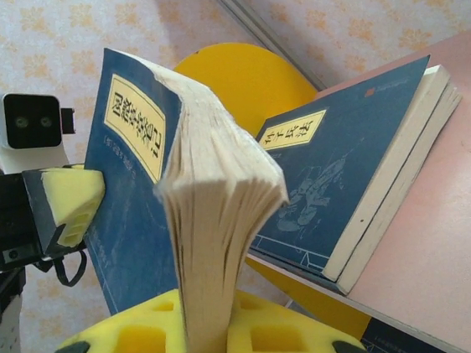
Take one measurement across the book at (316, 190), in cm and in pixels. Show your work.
Actual size ≈ 13.5 cm
Edges: (275, 263), (384, 73)
Size in pixels = √((384 − 275)² + (263 − 73)²) = 219 px
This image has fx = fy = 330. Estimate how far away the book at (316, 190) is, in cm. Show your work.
Depth = focal length × actual size / size in pixels = 330 × 13.5 / 219 = 20.3 cm
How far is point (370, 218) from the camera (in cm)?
15.8
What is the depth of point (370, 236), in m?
0.157
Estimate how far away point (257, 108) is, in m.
0.344
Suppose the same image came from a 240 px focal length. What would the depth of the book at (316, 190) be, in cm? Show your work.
Depth = focal length × actual size / size in pixels = 240 × 13.5 / 219 = 14.8 cm
